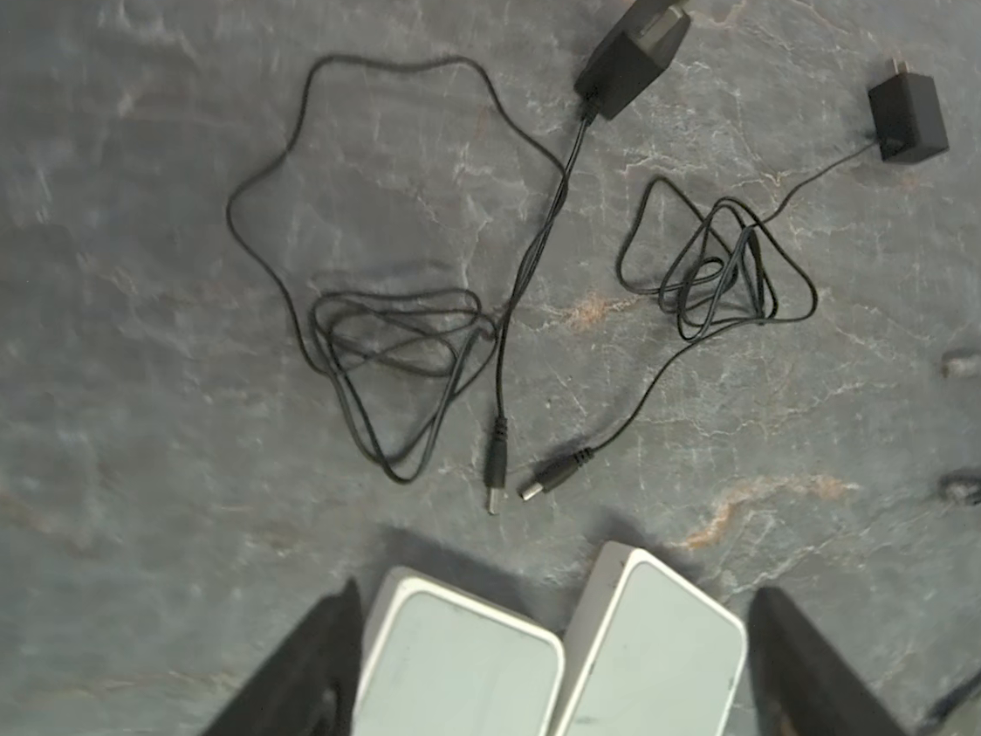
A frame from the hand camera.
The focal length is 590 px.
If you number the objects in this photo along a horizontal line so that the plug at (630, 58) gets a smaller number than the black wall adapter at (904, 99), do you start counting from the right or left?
left
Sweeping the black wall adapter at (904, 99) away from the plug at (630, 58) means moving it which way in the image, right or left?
right
